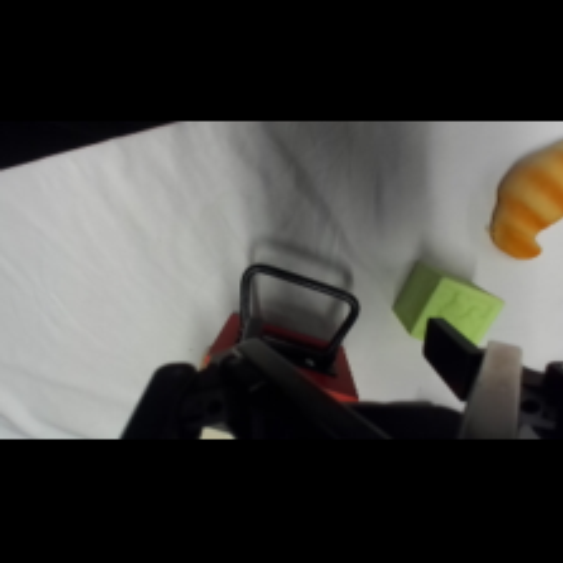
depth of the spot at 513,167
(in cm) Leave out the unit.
25.5
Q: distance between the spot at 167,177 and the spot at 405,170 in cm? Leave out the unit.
21.2
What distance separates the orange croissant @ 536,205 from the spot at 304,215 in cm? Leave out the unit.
18.6
